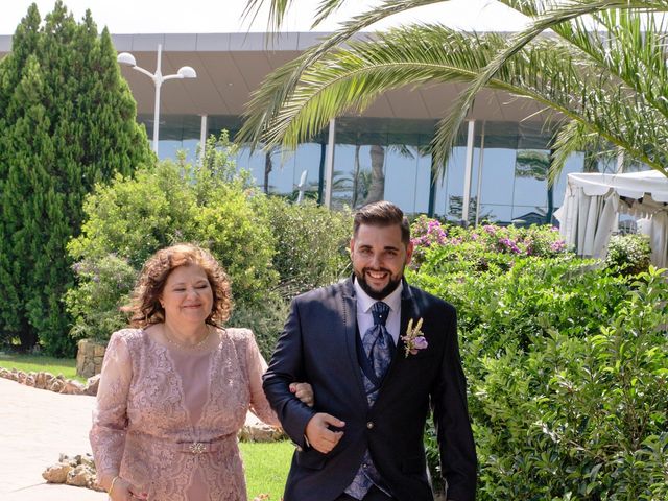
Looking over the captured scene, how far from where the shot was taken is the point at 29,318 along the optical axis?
677 inches

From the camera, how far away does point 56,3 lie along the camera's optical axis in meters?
17.7

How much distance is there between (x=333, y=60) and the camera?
8008 mm

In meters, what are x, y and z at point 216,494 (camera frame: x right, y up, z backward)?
(-0.44, -0.91, -3.81)

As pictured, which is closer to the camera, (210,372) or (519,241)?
(210,372)

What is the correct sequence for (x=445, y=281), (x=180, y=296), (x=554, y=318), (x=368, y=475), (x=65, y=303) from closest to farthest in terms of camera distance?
(x=368, y=475) → (x=180, y=296) → (x=554, y=318) → (x=445, y=281) → (x=65, y=303)

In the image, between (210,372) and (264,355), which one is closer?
(210,372)

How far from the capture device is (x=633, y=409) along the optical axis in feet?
12.1

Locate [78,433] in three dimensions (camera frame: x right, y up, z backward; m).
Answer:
(-2.30, -1.65, -9.18)

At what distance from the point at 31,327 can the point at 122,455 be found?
14.5 metres

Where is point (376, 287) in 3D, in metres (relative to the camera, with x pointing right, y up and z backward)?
(0.14, -0.12, -3.36)

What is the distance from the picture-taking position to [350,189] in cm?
3347

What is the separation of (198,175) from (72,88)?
354cm

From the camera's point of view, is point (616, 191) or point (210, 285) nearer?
point (210, 285)

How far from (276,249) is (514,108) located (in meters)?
14.9

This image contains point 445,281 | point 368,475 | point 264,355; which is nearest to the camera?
point 368,475

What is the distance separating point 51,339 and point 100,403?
44.9 ft

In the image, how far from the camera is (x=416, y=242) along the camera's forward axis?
1406 centimetres

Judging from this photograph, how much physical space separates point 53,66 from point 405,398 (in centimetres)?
1549

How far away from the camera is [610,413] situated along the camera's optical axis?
368 cm

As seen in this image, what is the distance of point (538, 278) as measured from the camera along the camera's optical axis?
6.28m

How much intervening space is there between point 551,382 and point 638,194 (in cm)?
1127

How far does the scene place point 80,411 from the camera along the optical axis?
10.4 m
